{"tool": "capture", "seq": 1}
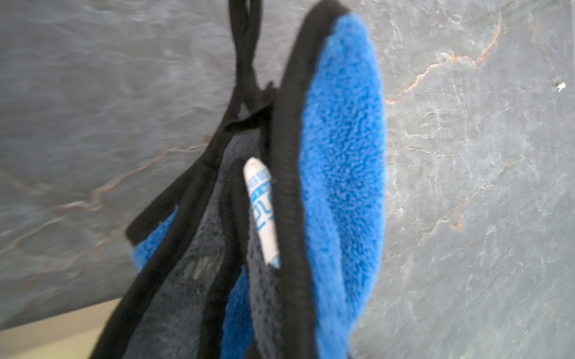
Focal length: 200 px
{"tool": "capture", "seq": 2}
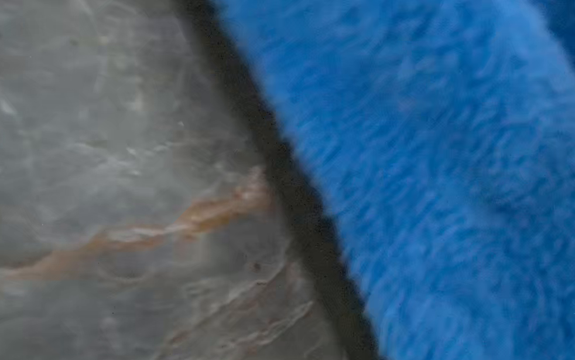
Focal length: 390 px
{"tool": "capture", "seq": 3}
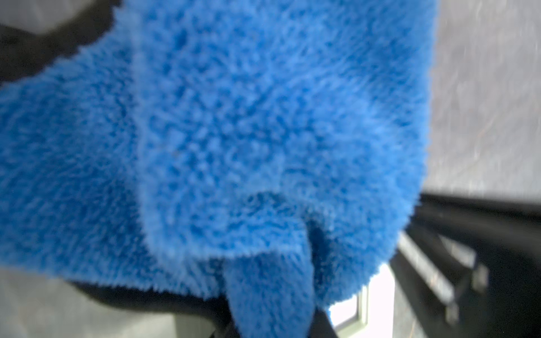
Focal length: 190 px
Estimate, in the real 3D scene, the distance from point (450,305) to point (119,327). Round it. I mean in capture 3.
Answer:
Looks like 0.15 m.
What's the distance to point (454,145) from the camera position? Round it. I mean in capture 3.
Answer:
Around 0.19 m.
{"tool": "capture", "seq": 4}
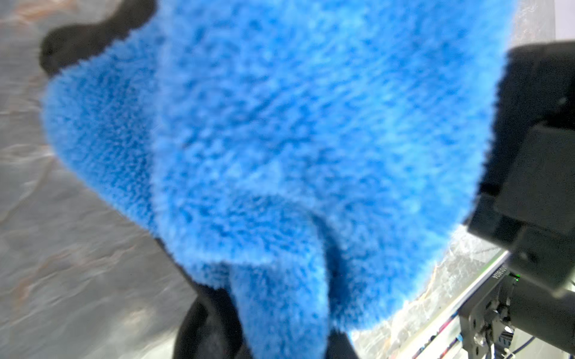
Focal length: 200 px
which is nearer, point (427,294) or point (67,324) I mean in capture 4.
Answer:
Closer: point (67,324)
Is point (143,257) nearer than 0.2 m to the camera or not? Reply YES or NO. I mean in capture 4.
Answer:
YES
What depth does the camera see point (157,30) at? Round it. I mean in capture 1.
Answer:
Its depth is about 0.10 m.
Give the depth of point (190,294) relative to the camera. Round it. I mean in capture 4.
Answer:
Somewhere near 0.10 m.
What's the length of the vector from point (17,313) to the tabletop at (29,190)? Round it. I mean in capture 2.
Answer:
The distance is about 0.02 m.
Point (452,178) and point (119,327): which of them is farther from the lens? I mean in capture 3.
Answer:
Point (452,178) is further.
